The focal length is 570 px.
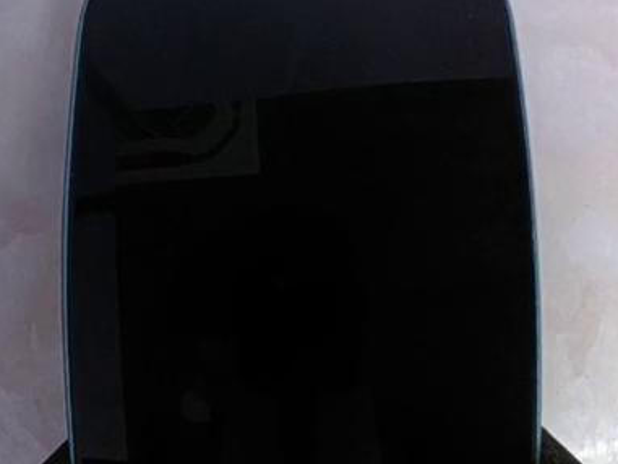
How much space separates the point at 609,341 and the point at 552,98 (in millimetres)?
52

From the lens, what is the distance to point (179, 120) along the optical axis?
0.286ft

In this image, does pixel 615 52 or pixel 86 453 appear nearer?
pixel 86 453

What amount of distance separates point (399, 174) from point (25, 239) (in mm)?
68

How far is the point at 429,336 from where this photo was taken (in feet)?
0.287

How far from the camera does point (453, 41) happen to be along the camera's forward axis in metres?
0.090

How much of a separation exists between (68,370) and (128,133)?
0.128 feet

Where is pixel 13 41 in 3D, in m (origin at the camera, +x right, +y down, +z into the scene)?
(-0.057, -0.036, 0.096)

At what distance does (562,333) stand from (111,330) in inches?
3.33

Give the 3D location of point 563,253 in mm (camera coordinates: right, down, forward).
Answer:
(50, 5, 106)

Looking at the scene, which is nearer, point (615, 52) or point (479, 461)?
point (479, 461)

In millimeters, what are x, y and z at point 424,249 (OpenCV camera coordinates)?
(18, 3, 88)

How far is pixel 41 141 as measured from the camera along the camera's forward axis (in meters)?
0.097

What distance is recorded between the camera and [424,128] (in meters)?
0.089

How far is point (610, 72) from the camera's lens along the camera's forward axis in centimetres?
10.6

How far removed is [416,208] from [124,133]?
47 mm

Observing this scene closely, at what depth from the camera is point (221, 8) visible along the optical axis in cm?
8.9

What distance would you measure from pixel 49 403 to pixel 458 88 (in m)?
0.094

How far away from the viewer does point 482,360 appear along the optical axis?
88 mm

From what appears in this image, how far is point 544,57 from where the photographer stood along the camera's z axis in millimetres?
105
